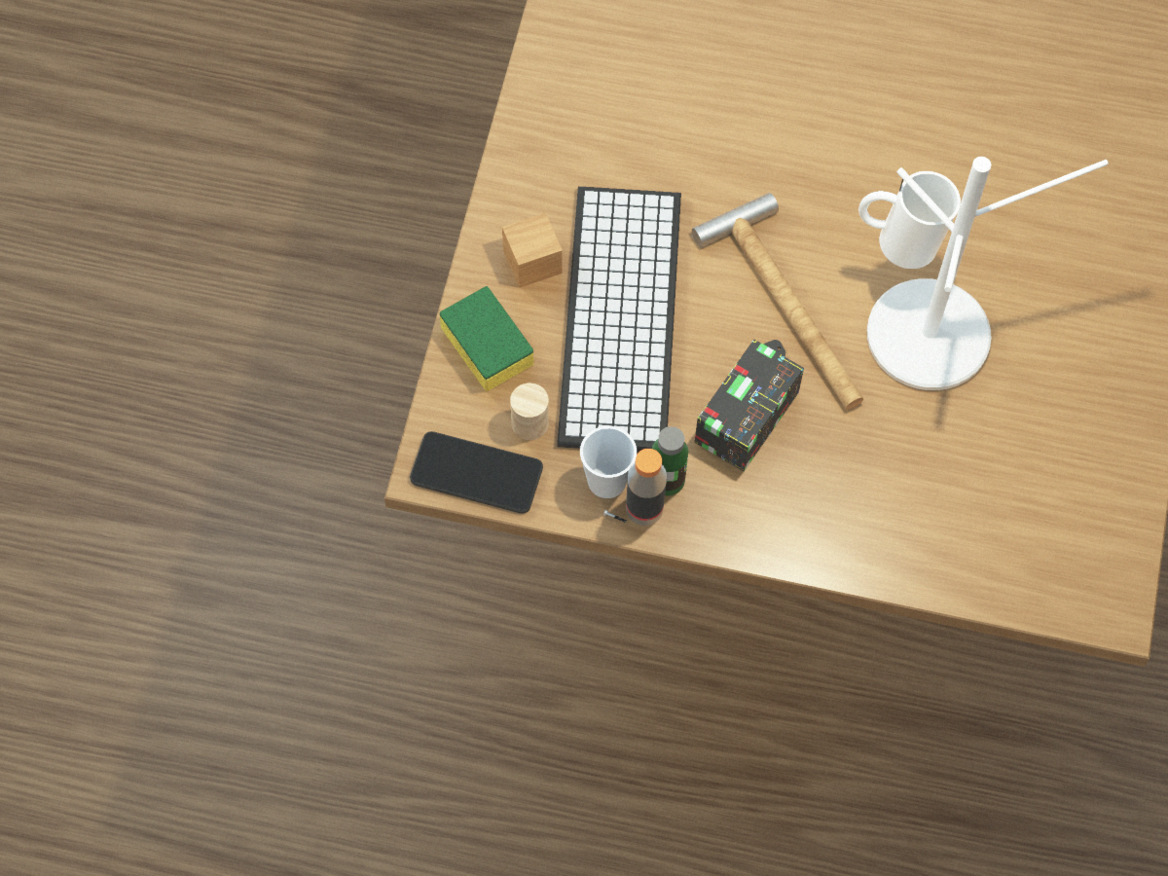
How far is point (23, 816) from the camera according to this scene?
3.346 meters

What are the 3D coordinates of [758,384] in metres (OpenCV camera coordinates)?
(0.206, -0.062, 2.648)

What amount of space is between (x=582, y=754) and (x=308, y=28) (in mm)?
1407

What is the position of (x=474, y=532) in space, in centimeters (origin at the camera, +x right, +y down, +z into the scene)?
(-17.3, 15.0, 354.7)

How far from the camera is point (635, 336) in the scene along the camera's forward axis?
2735mm

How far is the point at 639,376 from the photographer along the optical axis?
270.8cm

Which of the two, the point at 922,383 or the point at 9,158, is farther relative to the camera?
the point at 9,158

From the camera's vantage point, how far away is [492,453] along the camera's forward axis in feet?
8.769

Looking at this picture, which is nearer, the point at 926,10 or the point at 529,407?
the point at 529,407

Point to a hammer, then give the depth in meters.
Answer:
(779,287), 2.753 meters

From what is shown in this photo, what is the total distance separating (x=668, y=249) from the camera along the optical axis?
278.3 cm

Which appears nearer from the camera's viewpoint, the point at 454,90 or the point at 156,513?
the point at 156,513

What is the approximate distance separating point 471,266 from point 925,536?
2.131ft

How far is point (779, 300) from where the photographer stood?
9.029 ft

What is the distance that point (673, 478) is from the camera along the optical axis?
102.97 inches

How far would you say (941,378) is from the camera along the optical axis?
8.904 ft

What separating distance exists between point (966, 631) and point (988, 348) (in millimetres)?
860

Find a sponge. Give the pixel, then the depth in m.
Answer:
[487,338], 2.704 m

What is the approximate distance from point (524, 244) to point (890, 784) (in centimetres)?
112.4
